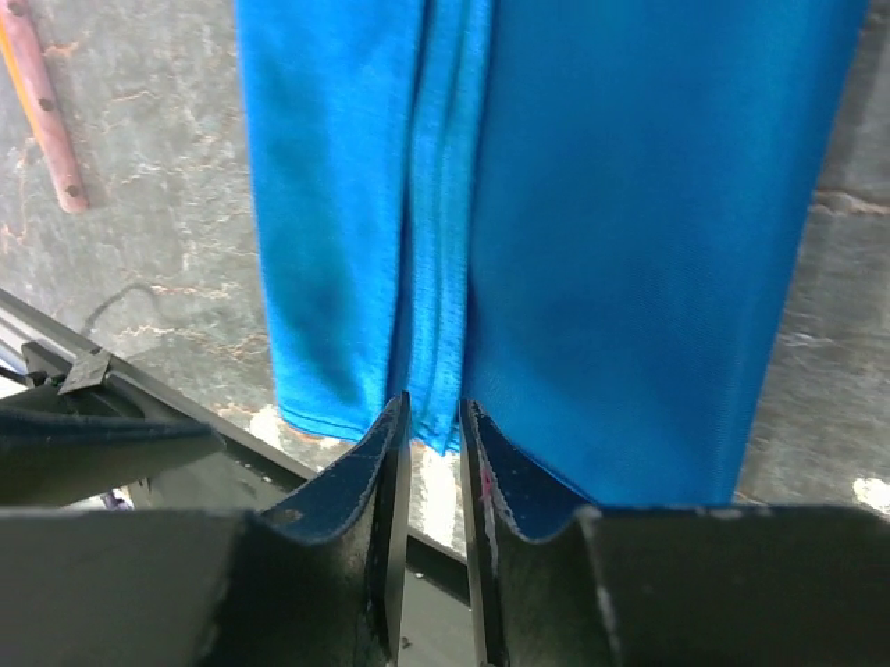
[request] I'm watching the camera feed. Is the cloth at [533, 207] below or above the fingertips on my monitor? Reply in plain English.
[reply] In the 2D image, the cloth at [533, 207] is above the fingertips.
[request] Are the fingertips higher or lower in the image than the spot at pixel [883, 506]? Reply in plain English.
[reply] The fingertips are higher in the image.
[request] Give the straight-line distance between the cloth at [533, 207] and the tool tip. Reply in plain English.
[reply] Right now, the cloth is 2.3in from the gripper tips.
